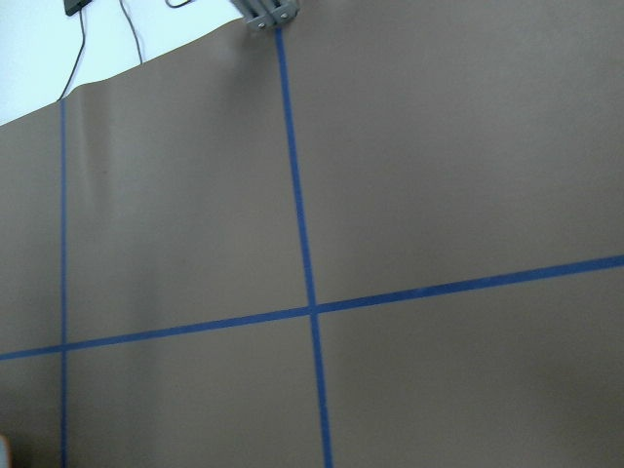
[INFO] estimated depth of the spot at (337, 206): 46.3 centimeters.
[INFO] camera-to-spot at (286, 227) distance: 46.9 centimeters.
[INFO] camera range to the spot at (351, 94): 48.6 centimeters.
[INFO] nearest to cam (the spot at (175, 151)|the spot at (448, 398)): The spot at (448, 398).
[INFO] the spot at (382, 37) camera distance: 49.3 centimeters.
[INFO] depth of the spot at (476, 16): 47.7 centimeters.
